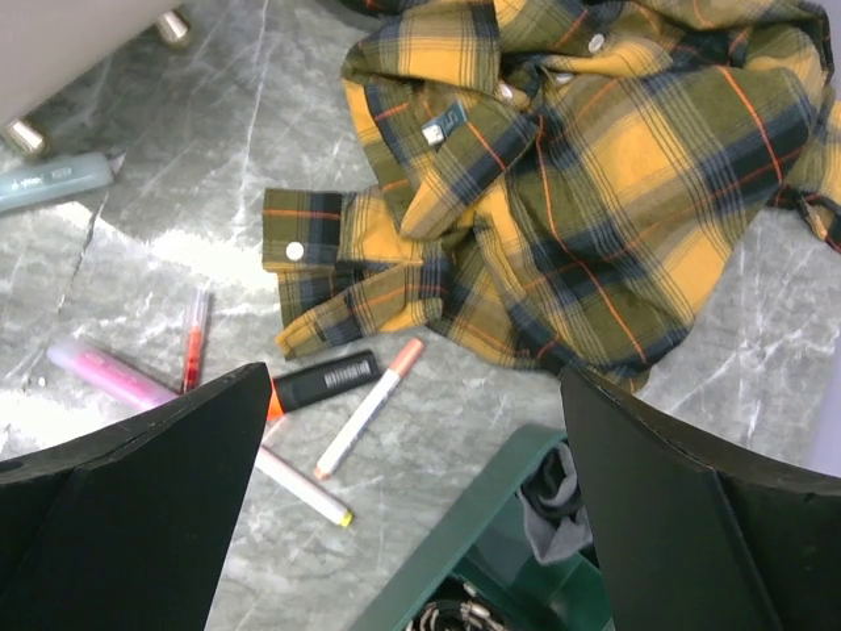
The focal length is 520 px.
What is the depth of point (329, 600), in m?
0.374
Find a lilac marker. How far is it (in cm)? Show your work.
Pixel: (107, 373)
Edge pixels: (102, 389), (118, 361)
Apparent size = sqrt((118 - 102)**2 + (389 - 361)**2) = 32 px
Physical size ~ 2.1 cm
Depth = focal length * physical size / apparent size = 520 * 2.1 / 32 = 34.1 cm
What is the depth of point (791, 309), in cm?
44.7
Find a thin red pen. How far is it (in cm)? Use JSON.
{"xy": [197, 314], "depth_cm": 36.8}
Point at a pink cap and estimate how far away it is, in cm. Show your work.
Pixel: (401, 364)
Edge pixels: (395, 372), (421, 340)
Apparent size = sqrt((421 - 395)**2 + (372 - 340)**2) = 41 px
Physical size ~ 3.0 cm
Depth = focal length * physical size / apparent size = 520 * 3.0 / 41 = 38.0 cm
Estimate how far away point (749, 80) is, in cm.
30.2
